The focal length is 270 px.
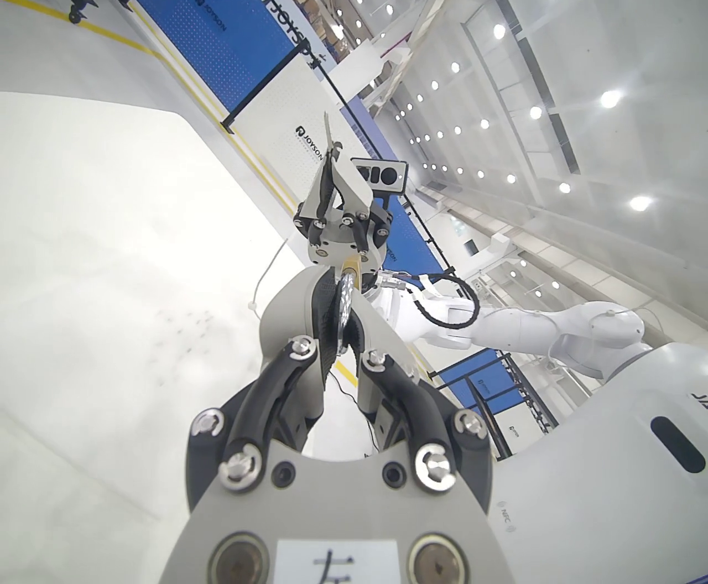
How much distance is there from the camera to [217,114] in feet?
8.580

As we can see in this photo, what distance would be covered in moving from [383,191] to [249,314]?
0.940 feet

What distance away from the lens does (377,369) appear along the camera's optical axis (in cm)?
8.9

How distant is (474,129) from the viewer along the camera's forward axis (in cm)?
881.9

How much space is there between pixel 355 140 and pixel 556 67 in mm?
7506

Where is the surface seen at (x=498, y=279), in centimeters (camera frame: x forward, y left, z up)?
(827.8, -487.6, 39.8)

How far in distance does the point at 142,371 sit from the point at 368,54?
11.595m

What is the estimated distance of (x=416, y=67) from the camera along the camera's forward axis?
9235 millimetres

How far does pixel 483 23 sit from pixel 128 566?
10721mm

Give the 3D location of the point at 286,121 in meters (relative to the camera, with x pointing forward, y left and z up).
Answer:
(2.620, 0.582, 1.727)

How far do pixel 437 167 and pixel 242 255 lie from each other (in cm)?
1167.5

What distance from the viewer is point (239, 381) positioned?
13.68 inches

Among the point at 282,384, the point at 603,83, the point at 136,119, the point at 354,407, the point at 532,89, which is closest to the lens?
the point at 282,384

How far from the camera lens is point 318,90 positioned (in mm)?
2487

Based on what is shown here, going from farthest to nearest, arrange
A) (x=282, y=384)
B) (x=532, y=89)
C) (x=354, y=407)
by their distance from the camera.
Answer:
1. (x=532, y=89)
2. (x=354, y=407)
3. (x=282, y=384)

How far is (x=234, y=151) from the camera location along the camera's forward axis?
257.4 centimetres

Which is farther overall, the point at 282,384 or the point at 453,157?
the point at 453,157

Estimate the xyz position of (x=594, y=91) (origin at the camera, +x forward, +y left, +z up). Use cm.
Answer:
(563.5, -596.5, 478.6)

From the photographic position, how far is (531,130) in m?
7.666

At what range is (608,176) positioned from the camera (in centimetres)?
646.2

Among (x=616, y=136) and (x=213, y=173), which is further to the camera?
(x=616, y=136)

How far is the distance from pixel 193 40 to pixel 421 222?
9.512 ft

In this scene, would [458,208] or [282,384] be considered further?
[458,208]
